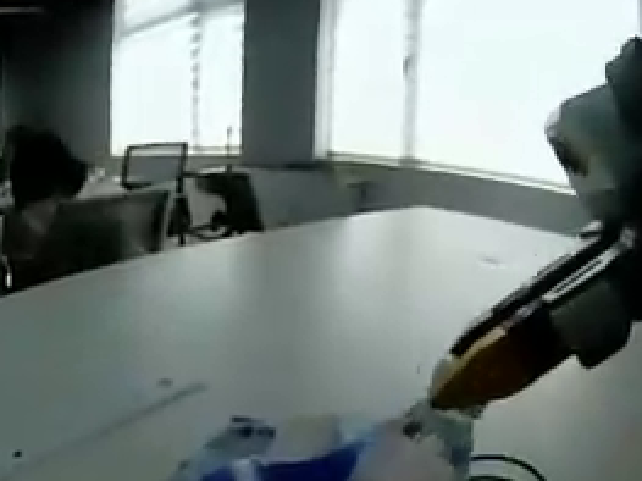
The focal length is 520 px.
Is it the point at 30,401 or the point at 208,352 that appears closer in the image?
the point at 30,401

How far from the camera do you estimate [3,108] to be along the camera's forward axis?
4.92 meters

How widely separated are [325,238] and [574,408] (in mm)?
806

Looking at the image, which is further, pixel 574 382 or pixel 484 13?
pixel 484 13

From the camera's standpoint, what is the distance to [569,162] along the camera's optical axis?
238 millimetres

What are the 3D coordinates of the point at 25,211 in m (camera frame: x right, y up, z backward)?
(-0.807, 0.122, -1.264)

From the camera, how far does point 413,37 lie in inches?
99.46

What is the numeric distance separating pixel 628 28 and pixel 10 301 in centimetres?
232.5

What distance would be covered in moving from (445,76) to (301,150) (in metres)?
0.97

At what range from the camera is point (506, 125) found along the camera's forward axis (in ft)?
7.53

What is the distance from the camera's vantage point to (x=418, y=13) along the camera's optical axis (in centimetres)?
247.2

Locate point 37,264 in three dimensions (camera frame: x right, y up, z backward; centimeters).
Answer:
(-80.9, -2.8, -133.0)

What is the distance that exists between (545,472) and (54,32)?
5.58 metres

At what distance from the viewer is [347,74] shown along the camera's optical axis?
9.326 ft

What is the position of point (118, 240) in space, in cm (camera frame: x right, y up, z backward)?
(-61.9, 2.3, -151.1)

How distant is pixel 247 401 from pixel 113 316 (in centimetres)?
37.1

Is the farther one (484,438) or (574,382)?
(574,382)

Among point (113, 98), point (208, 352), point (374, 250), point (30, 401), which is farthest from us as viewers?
point (113, 98)

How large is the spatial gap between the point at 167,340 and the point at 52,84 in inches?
198.23

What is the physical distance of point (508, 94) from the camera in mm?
2253

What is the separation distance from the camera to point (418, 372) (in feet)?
1.86

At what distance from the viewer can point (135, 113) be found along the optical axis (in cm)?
412.7

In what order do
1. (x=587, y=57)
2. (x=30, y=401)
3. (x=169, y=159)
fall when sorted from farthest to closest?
(x=169, y=159) → (x=587, y=57) → (x=30, y=401)
